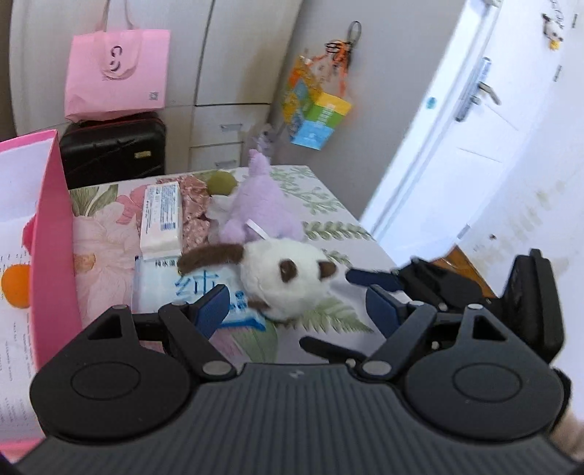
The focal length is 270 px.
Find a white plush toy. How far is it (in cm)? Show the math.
Location: (287, 276)
Edges: (216, 244), (323, 298)
Apparent span = √((323 - 216)² + (298 - 244)²) = 120 px
True span ≈ 10.5 cm
Distance = focal length × true span / apparent span = 270 × 10.5 / 120 = 23.6 cm
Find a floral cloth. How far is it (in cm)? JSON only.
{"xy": [108, 212], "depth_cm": 27.9}
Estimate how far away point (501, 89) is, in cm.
62.1
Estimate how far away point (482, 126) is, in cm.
72.2
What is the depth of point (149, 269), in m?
0.232
